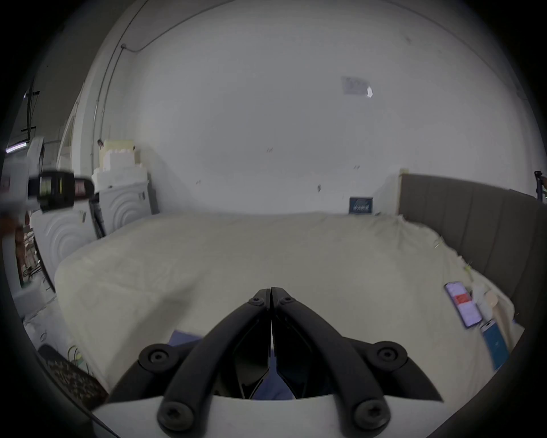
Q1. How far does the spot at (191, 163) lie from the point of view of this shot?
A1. 123.2 cm

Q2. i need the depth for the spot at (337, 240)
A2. 63.6 cm

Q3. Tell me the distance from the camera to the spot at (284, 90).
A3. 92.9 cm

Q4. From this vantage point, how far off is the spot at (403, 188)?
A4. 82.4 cm

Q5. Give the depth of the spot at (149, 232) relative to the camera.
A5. 79.4 cm

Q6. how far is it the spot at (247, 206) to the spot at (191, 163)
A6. 63.7 cm

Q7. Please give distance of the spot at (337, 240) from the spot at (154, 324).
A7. 67.6 cm

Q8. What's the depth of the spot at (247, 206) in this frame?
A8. 123.5 cm

